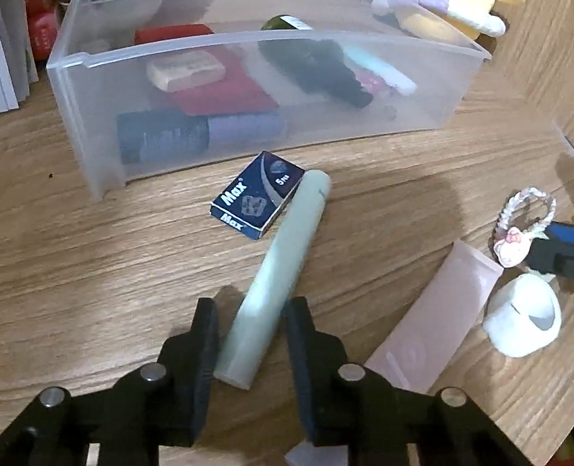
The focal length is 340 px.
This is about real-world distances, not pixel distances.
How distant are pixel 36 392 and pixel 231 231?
0.367 ft

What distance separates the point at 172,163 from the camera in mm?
159

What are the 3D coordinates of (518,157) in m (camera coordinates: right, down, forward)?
(0.208, -0.064, 0.244)

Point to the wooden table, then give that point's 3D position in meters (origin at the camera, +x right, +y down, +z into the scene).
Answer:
[6,264], at (-0.131, 0.016, 0.119)

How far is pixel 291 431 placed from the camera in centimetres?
10.8

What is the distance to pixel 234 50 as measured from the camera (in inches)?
4.66

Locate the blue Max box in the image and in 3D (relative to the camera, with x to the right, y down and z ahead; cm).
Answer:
[257,202], at (-1.4, -1.4, 15.5)

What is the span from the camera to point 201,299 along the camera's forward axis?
119mm

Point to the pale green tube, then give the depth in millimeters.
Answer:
[274,286], 129 millimeters

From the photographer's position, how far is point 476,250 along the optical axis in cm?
16.6

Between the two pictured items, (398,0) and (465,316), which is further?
(398,0)

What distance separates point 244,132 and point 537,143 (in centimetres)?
30.9

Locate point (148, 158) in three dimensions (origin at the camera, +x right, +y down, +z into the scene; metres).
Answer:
(-0.065, -0.036, 0.149)

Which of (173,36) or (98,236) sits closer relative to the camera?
(98,236)

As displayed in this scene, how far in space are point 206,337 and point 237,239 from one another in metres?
0.064

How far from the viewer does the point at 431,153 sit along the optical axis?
8.49 inches

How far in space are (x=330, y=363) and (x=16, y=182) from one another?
18.6 centimetres

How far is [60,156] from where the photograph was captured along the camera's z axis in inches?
6.37

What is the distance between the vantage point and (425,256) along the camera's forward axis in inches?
6.44

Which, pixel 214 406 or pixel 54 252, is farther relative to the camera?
pixel 54 252
